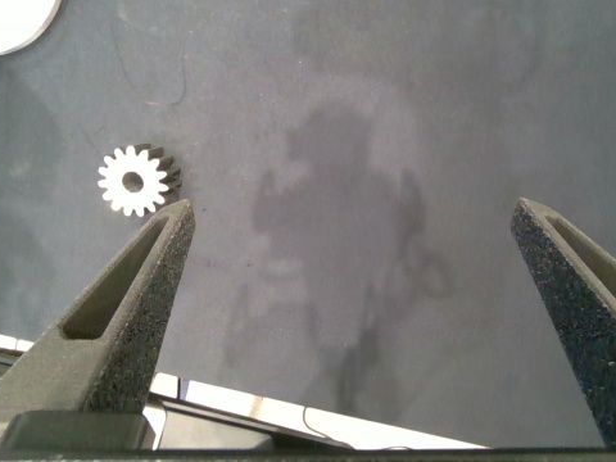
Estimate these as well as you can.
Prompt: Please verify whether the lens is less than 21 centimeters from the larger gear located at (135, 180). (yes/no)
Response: No.

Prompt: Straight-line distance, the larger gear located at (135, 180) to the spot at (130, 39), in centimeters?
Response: 10.2 centimeters or so.

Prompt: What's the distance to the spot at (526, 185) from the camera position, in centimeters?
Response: Roughly 31.6 centimeters.

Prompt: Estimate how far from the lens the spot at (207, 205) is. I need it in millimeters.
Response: The depth is 331 millimeters.

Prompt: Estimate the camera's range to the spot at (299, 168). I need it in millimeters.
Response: 321 millimeters.

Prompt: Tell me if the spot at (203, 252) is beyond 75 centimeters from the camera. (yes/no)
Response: No.

